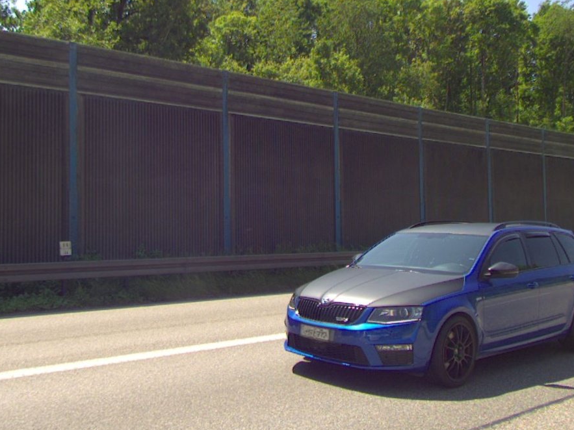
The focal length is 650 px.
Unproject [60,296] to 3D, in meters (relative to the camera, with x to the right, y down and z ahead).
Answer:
(-4.08, 1.42, 11.17)

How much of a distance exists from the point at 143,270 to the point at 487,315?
289 inches

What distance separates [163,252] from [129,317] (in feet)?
14.2

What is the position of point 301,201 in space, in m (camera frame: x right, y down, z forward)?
(0.34, -0.35, 17.20)

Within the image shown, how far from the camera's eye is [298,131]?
17173 mm

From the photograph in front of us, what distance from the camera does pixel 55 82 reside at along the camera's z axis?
12.5 metres

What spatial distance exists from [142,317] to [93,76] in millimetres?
5960

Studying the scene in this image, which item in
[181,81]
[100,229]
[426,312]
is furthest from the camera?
[181,81]

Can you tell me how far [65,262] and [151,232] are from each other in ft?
10.2

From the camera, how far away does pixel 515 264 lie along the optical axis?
21.8 ft

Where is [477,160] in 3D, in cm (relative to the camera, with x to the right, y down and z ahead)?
(634, -180, 2311)

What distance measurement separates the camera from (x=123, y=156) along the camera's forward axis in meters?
13.5

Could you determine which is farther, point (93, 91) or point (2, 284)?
point (93, 91)

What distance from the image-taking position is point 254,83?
16.3m

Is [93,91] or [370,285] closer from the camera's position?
[370,285]

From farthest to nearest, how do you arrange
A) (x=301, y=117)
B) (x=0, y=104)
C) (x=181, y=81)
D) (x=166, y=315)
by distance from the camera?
1. (x=301, y=117)
2. (x=181, y=81)
3. (x=0, y=104)
4. (x=166, y=315)

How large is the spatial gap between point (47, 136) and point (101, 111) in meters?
1.33

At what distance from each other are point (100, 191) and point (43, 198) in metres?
1.28

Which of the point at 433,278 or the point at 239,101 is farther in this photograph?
the point at 239,101

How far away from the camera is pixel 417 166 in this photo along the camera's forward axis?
20.9 m

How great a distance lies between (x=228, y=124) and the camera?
51.4 ft

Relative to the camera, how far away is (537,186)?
2595 centimetres

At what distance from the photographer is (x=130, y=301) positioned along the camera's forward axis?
11496mm
